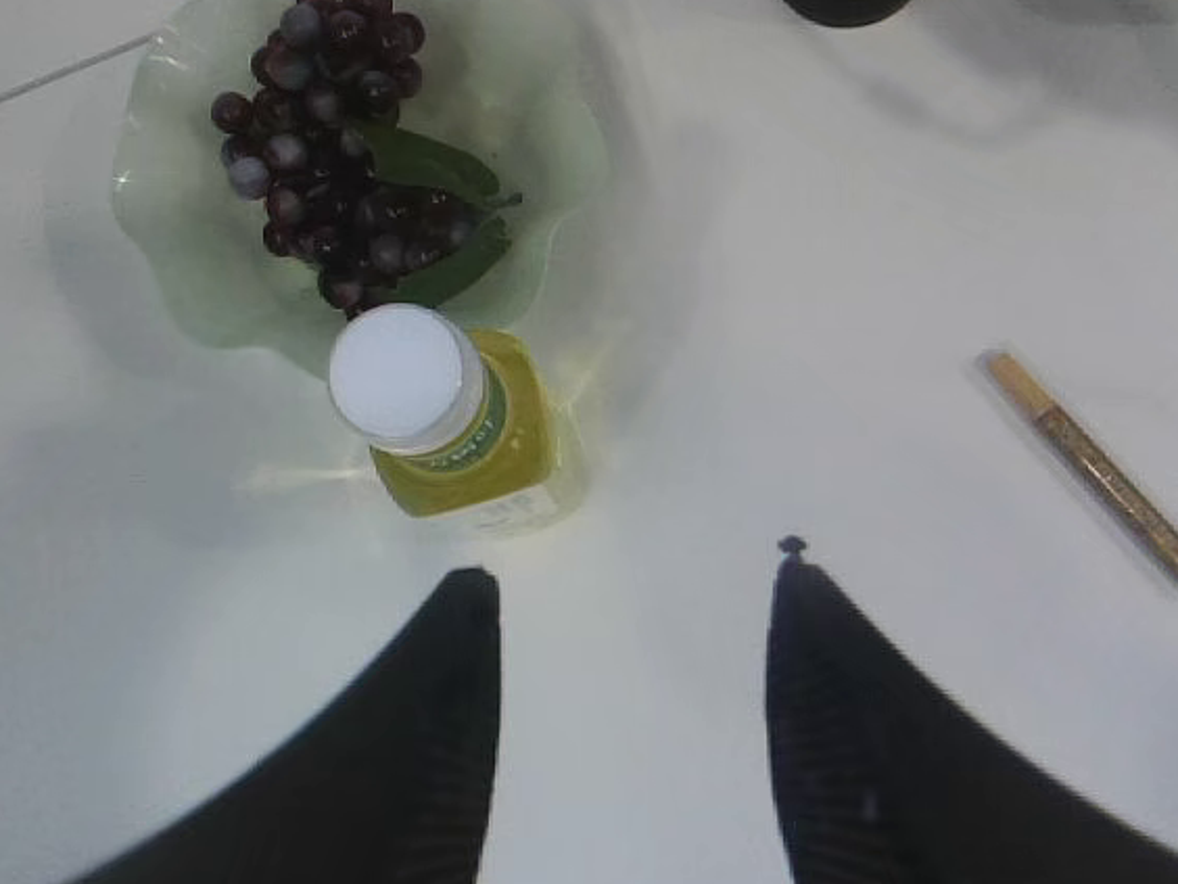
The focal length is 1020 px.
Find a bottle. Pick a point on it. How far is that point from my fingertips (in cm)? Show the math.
Where the fingertips would meet: at (634, 639), depth ≈ 12.0 cm
Bottle: at (450, 404), depth ≈ 27.9 cm
Ahead = object depth - fingertip depth = 27.9 - 12.0 = 15.9 cm
Right of the fingertips ≈ -4.7 cm
Down from the fingertips ≈ -2.2 cm
Total distance = sqrt(ahead^2 + right^2 + down^2) = sqrt(15.9^2 + (-4.7)^2 + (-2.2)^2) = 16.7 cm
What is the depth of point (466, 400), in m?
0.286
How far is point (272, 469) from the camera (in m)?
0.485
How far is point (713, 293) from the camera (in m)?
0.493
